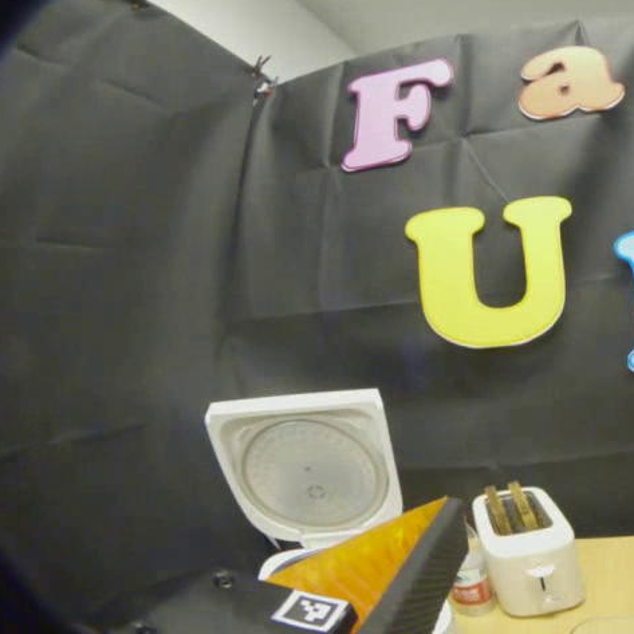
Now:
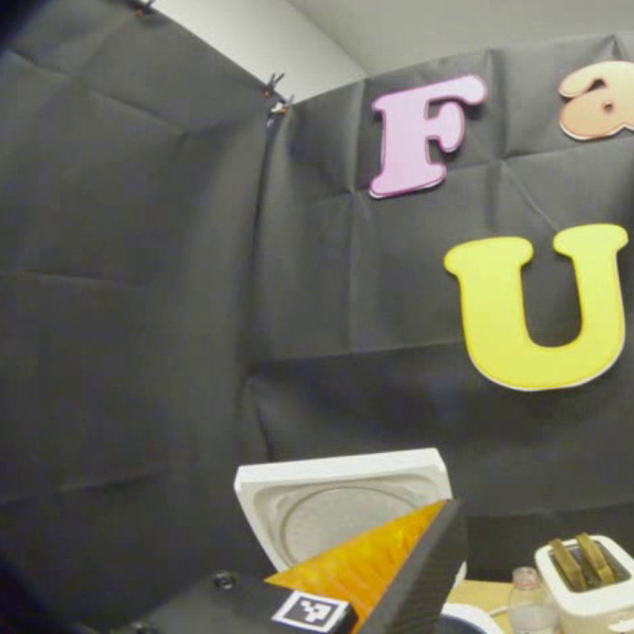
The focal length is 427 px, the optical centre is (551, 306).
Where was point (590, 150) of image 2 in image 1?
[545, 129]
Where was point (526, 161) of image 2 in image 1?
[485, 138]
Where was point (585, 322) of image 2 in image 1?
[529, 286]
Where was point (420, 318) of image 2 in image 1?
[381, 280]
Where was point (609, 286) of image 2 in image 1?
[552, 253]
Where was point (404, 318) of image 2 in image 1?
[367, 280]
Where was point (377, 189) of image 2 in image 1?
[349, 163]
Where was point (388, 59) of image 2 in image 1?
[372, 41]
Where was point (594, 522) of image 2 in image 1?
[532, 476]
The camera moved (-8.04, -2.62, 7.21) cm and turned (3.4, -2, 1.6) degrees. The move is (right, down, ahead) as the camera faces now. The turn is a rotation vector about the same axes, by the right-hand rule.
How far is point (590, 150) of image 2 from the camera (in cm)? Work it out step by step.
Match in image 1: (545, 129)
Lens distortion: too large to triangulate
Depth ≈ 87.7 cm
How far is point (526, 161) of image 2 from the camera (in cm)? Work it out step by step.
Match in image 1: (485, 138)
Lens distortion: too large to triangulate
Depth ≈ 89.1 cm
